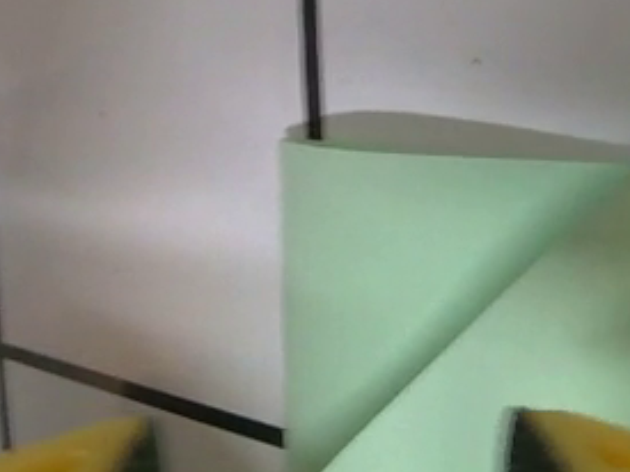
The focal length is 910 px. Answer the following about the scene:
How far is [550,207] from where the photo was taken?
0.413 feet

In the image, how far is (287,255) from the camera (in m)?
0.158

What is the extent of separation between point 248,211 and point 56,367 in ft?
0.242

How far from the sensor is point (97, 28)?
0.178m

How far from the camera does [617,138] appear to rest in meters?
0.118

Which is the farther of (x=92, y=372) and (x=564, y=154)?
(x=92, y=372)

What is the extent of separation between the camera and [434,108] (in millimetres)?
134

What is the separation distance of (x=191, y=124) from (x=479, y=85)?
60 mm

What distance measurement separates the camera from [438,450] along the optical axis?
0.145 metres

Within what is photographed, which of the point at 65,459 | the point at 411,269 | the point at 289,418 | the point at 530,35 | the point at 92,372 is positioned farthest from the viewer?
the point at 92,372

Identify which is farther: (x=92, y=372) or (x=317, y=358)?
(x=92, y=372)

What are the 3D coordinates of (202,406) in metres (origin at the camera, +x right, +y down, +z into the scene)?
(-0.022, 0.032, 0.180)

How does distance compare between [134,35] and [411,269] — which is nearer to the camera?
[411,269]

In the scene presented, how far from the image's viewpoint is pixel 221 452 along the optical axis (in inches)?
7.04

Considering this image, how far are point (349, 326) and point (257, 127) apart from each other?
37mm

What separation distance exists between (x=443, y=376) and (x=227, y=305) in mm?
46

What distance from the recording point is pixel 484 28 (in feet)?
0.415

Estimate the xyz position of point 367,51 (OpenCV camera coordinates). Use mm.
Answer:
(8, -29, 139)

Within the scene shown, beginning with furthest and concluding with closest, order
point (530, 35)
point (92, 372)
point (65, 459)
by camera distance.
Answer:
point (92, 372), point (530, 35), point (65, 459)

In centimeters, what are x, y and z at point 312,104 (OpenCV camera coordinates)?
(0.0, -2.2, 14.8)

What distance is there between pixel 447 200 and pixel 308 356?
0.134 feet

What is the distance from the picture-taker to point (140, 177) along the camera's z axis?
0.178m
